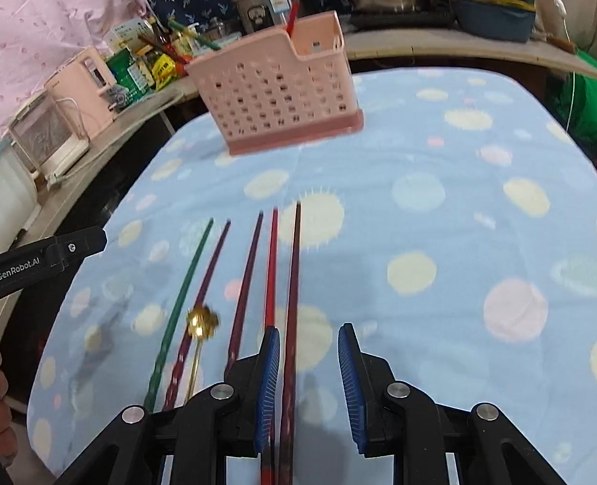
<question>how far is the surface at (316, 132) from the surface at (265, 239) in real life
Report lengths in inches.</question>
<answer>around 6.5 in</answer>
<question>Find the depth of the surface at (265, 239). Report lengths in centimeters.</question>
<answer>around 26.1 cm</answer>
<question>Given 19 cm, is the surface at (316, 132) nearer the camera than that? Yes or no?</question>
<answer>no</answer>
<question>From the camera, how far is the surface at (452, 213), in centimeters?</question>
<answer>around 21.3 cm</answer>
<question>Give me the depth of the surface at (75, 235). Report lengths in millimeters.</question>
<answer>around 153 mm</answer>
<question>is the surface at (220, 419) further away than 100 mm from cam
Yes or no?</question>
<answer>no</answer>
